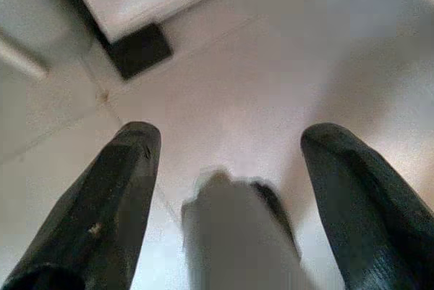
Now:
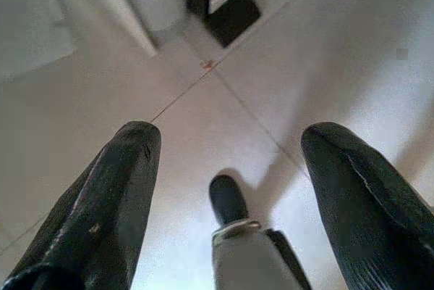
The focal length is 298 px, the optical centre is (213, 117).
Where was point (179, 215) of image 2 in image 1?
hidden
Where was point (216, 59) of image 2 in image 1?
[114, 91]
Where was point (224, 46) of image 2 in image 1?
[124, 79]
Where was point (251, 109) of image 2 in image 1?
hidden
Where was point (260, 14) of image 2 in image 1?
[174, 50]
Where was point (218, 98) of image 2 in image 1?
[105, 137]
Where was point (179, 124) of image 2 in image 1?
[51, 160]
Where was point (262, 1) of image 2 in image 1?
[182, 37]
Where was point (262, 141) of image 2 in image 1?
hidden
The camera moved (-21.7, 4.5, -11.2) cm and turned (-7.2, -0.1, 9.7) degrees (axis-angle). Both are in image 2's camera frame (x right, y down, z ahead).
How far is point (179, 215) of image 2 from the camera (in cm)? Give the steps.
In image 1: hidden, so can't triangulate
Estimated depth: about 65.6 cm
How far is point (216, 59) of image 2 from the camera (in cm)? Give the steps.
In image 1: (114, 91)
Lens distortion: small
Without the rotation = (114, 91) rotated by (7.2, 0.1, -9.7) degrees = (107, 70)
Shift in x = 107 - 216 = -109 px
Pixels from centre = 107 - 213 = -106 px
Depth = (focal length * move right - pixels from centre * move ahead) / shift = (298 * (-21.7) - (-106) * (-11.2)) / (-109) = (-6466.6 - 1187.2) / (-109) = -7653.8 / (-109) = 70.2 cm
